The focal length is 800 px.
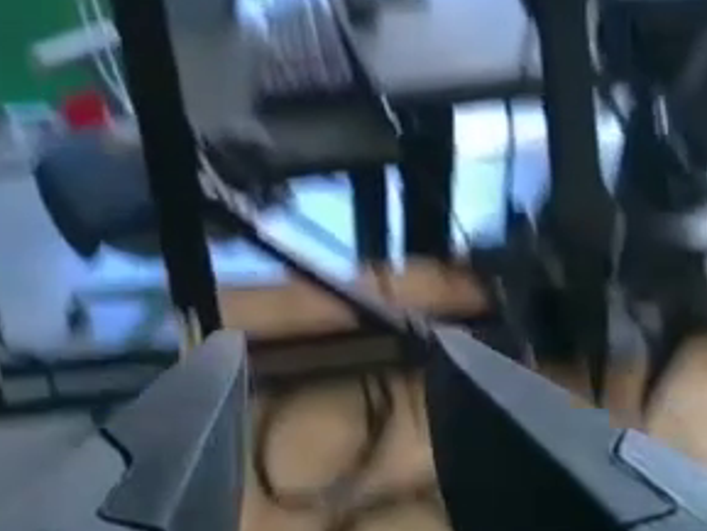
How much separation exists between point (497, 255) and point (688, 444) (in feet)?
0.853

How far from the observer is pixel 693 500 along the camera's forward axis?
0.066 m

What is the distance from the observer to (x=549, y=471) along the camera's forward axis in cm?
7.2

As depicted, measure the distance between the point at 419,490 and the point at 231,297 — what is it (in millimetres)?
337

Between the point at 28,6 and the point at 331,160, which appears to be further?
the point at 28,6

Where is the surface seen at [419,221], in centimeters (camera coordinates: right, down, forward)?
(9.1, -6.4, 115.5)

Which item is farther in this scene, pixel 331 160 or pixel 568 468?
pixel 331 160

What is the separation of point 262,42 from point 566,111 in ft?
2.627

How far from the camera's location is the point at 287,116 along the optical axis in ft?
3.912

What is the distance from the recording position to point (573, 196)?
727mm

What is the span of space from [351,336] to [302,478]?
183 millimetres

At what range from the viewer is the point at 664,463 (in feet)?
0.238

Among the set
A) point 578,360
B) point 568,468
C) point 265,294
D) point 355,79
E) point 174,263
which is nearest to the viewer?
point 568,468

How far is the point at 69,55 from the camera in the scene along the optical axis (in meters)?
1.985

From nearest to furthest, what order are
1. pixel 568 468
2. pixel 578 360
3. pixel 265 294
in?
pixel 568 468 < pixel 578 360 < pixel 265 294

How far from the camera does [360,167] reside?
3.623 feet

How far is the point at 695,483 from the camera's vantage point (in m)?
0.069

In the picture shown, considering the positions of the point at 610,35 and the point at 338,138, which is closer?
the point at 610,35

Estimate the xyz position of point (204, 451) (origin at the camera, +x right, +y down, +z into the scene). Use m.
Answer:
(-0.013, 0.017, 0.071)

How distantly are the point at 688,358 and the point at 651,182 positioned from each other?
326mm

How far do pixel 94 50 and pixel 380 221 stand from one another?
116.8 centimetres

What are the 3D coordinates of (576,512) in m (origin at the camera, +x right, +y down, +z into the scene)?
(0.018, 0.020, 0.068)

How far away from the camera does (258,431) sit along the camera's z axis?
0.775 meters
